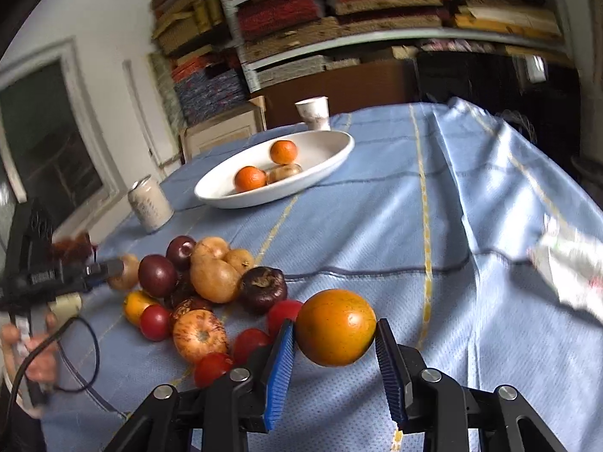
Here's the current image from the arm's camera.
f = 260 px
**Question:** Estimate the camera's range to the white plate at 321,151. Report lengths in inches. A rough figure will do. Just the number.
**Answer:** 17

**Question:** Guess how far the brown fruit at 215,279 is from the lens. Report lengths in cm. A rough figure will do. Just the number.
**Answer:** 19

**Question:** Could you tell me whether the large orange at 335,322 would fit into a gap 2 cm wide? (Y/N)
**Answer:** N.

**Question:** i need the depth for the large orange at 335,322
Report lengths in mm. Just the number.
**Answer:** 109

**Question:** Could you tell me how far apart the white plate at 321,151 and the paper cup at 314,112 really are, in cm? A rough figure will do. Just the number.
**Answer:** 19

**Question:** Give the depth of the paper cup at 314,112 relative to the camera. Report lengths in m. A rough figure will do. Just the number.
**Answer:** 0.54

